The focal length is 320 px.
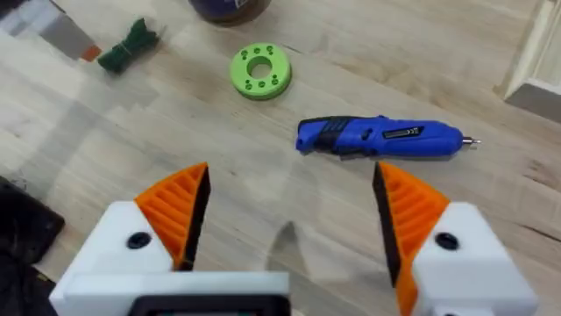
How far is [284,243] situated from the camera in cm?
40.9

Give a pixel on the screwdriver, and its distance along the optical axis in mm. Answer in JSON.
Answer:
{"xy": [377, 139], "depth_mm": 394}

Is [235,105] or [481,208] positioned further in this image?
[235,105]

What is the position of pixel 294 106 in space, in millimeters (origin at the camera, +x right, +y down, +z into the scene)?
(14, -67, 464)

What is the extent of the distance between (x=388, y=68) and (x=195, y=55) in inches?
11.71

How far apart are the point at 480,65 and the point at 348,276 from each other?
0.343m

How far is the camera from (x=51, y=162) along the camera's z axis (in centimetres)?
48.4

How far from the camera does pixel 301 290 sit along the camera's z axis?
390mm

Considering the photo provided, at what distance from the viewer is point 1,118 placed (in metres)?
0.518

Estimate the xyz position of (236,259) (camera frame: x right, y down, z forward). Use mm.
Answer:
(-62, 136, 410)

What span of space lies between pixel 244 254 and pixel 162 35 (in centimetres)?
37.8

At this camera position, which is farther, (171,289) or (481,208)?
(481,208)

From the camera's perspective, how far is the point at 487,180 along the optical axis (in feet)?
1.322

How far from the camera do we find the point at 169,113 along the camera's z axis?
48.5 cm

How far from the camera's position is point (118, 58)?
50.6cm

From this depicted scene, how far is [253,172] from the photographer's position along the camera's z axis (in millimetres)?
442

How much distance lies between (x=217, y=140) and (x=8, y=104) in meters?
0.367

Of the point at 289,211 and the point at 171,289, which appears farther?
the point at 289,211
